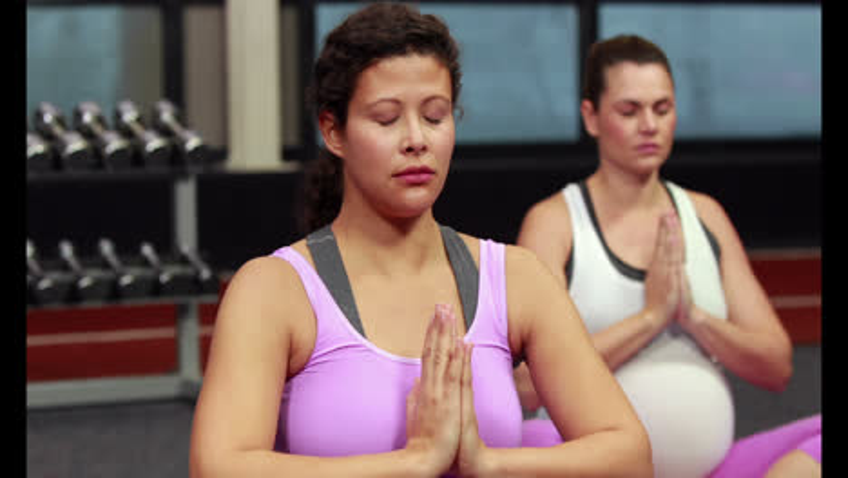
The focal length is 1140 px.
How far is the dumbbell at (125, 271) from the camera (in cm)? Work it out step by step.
Endpoints: (107, 238), (135, 299)
Real size: about 27.6 cm
Size in the image = sqrt((135 - 107)^2 + (299 - 238)^2) = 67 px
Depth = focal length * real size / size in the image = 1140 * 27.6 / 67 = 469.6 cm
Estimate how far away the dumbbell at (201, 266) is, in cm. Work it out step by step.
Endpoints: (185, 244), (216, 294)
Real size: about 24.3 cm
Size in the image = sqrt((216 - 185)^2 + (294 - 244)^2) = 59 px
Depth = focal length * real size / size in the image = 1140 * 24.3 / 59 = 469.5 cm
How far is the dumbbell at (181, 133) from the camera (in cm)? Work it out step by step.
Endpoints: (157, 101), (202, 163)
Real size: about 31.8 cm
Size in the image = sqrt((202 - 157)^2 + (163 - 101)^2) = 77 px
Depth = focal length * real size / size in the image = 1140 * 31.8 / 77 = 470.8 cm
